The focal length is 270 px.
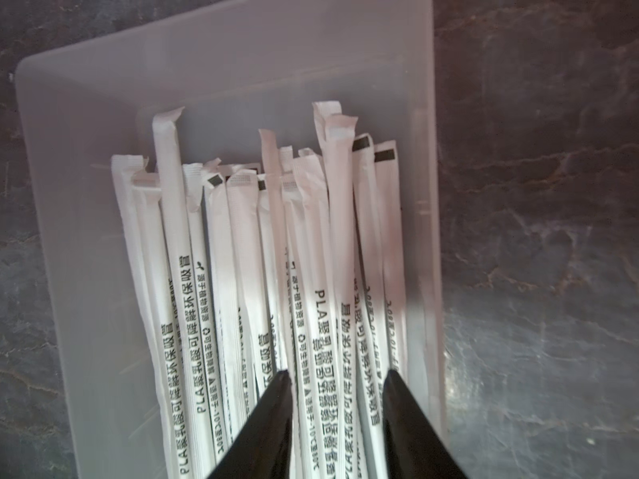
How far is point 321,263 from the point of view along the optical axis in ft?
0.468

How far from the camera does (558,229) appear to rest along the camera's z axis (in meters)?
0.119

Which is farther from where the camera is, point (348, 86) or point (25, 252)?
point (25, 252)

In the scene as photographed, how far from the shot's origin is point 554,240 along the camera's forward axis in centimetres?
11.9

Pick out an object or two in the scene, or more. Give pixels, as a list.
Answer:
- storage box (79,124)

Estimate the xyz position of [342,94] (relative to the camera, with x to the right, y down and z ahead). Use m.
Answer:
(0.012, -0.069, 0.136)

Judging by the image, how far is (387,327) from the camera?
0.138 metres

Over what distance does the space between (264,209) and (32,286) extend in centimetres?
21.1

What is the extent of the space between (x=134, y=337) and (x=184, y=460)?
0.269 ft

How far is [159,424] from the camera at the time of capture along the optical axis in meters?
0.199

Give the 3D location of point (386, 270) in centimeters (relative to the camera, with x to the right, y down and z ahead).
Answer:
(3.5, 1.4, 13.5)

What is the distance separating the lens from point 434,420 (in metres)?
0.143

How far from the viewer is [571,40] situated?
11.0cm

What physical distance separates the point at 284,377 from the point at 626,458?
169 mm

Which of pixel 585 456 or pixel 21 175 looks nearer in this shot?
pixel 585 456

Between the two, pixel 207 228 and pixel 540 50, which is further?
pixel 207 228

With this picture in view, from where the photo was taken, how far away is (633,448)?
11.9 cm

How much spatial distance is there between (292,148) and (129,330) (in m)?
0.165
